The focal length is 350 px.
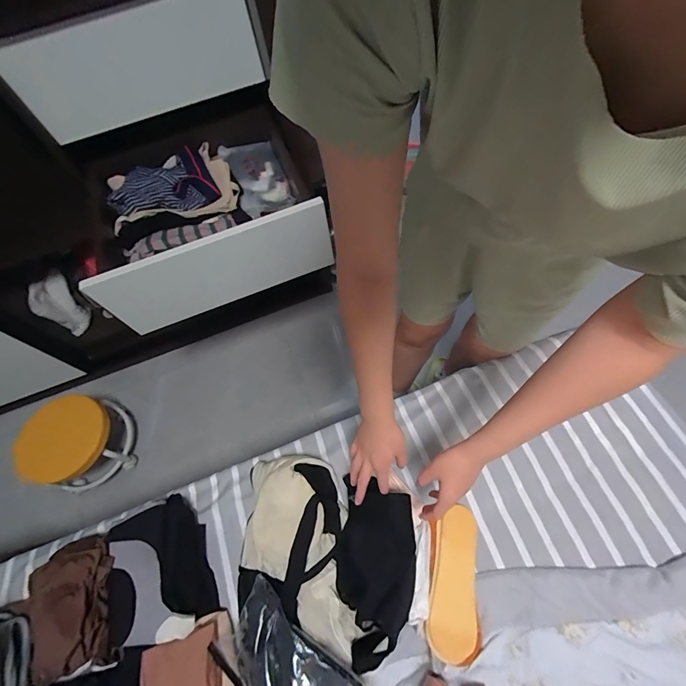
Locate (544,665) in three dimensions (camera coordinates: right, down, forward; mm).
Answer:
(291, 465, 509)

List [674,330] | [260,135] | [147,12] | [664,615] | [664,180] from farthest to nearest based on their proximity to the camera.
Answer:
[260,135] → [147,12] → [664,615] → [674,330] → [664,180]

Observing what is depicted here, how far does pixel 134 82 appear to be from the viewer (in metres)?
0.75

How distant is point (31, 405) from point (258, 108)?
1.36 metres

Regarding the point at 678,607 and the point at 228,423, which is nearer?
the point at 678,607

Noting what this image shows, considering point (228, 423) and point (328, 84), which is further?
point (228, 423)

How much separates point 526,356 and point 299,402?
791mm

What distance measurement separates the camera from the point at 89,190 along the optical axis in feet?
2.96

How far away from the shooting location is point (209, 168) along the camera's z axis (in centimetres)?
81.6

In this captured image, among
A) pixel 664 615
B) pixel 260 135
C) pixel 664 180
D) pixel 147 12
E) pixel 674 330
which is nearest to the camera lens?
pixel 664 180

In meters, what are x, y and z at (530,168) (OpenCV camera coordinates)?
(0.135, -0.125, 0.253)

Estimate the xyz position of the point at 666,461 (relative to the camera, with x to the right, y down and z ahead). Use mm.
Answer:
(570, 208, 621)

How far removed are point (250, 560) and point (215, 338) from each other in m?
0.91

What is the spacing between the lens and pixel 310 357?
1.29 meters

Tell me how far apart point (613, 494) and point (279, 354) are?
996 millimetres

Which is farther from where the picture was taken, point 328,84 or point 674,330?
point 674,330

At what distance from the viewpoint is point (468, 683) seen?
0.51 meters

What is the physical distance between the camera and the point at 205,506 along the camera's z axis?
66.7 cm

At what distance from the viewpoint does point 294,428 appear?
1.28 m

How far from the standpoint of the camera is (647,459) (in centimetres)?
62.4

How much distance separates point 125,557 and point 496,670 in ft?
1.96

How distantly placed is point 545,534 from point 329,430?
412 mm

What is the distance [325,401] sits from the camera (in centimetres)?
132.5
